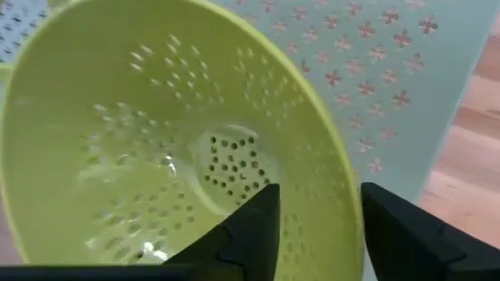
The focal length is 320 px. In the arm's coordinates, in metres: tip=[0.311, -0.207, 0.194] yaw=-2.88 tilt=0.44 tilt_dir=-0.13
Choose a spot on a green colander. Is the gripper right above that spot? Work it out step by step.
Green colander: pixel (164, 114)
Spot straight below the gripper: (358, 160)
Offset right in the image ≈ -0.090 m
Offset up in the image ≈ 0.020 m
Image right, in the arm's axes = (cos(yaw), sin(yaw)) = (cos(-2.88), sin(-2.88)) = (-0.966, -0.259)
Image up, in the arm's axes = (-sin(yaw), cos(yaw)) = (0.259, -0.966)
Move = offset right × image right + offset up × image up = -0.090 × (-0.966, -0.259) + 0.020 × (0.259, -0.966) = (0.092, 0.004) m
Target = tip + move = (0.311, -0.207) + (0.092, 0.004) = (0.403, -0.203) m
Distance to move = √(0.092² + 0.004²) = 0.092 m
Lined up (within 0.02 m)? 0.092 ≥ 0.02, so no
